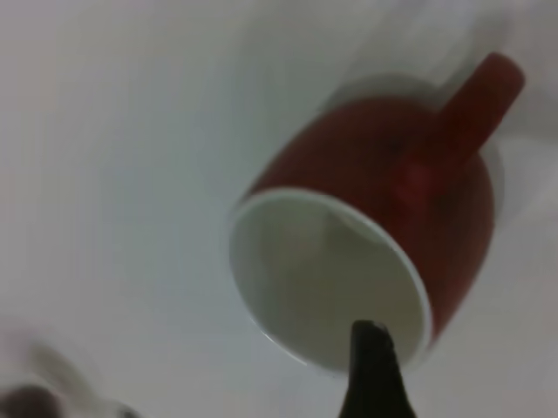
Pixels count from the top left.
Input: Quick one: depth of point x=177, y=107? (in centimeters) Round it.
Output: Somewhere near 27 centimeters.
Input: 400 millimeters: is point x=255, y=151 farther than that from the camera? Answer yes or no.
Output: No.
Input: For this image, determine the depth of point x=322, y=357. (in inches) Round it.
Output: It's 8 inches away.
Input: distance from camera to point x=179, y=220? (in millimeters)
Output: About 306 millimeters.
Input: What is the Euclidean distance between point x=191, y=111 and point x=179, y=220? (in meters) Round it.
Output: Estimated: 0.07 meters.
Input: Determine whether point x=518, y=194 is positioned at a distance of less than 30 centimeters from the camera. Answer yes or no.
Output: Yes.
